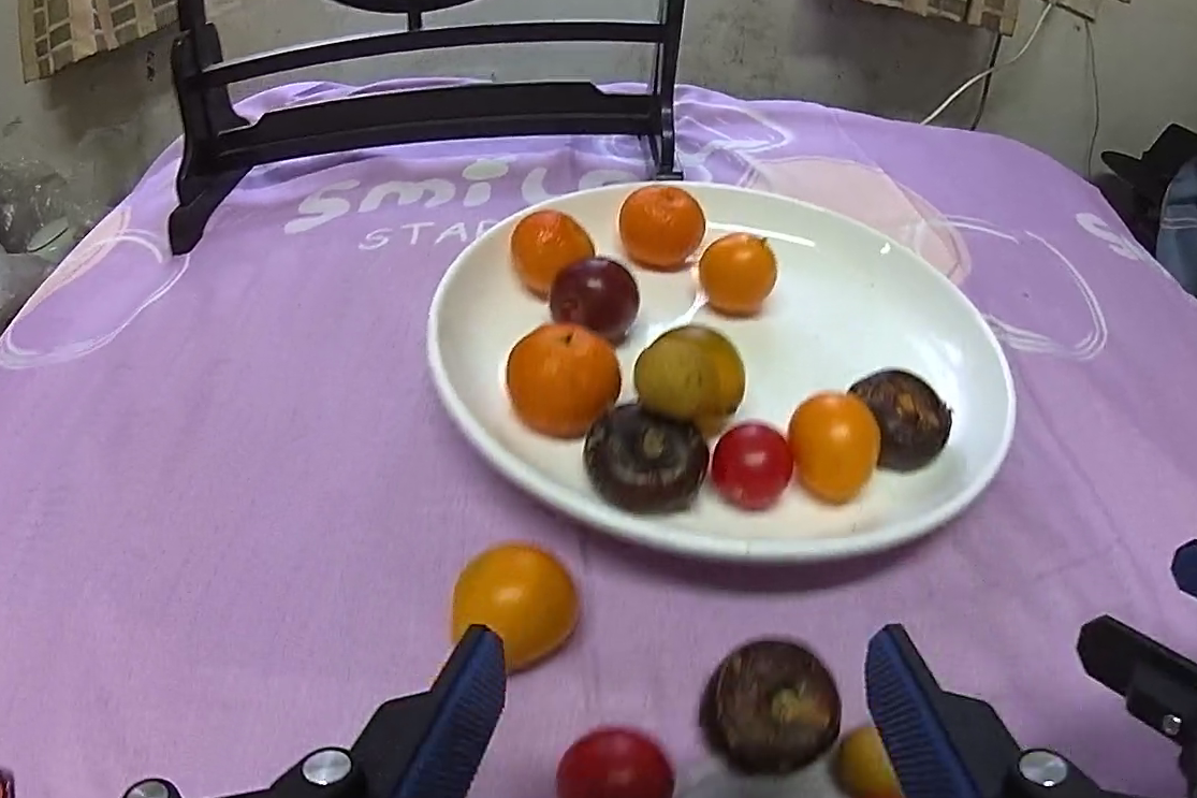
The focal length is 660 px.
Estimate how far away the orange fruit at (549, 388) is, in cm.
24.8
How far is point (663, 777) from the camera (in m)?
0.163
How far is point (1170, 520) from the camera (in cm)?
26.8
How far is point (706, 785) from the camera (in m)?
0.180
